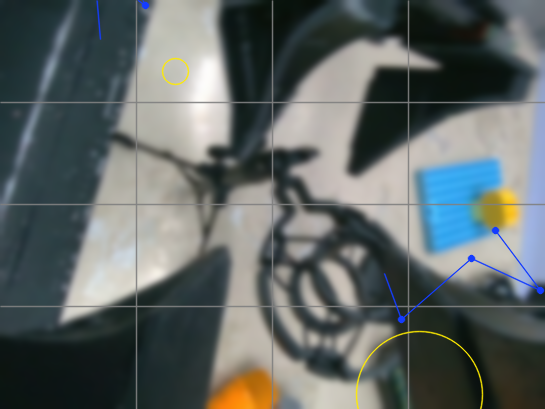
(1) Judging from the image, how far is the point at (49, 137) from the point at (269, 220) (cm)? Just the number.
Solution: 23.0
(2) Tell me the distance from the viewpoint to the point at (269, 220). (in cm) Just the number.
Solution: 44.3
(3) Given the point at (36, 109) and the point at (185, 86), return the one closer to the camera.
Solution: point at (36, 109)
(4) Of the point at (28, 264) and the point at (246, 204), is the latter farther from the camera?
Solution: Yes.
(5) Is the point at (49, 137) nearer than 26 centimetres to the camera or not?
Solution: No.
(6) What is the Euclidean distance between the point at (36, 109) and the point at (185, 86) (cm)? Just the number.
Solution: 13.9
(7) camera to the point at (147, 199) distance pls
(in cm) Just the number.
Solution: 38.9
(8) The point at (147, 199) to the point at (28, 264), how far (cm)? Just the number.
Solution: 11.4
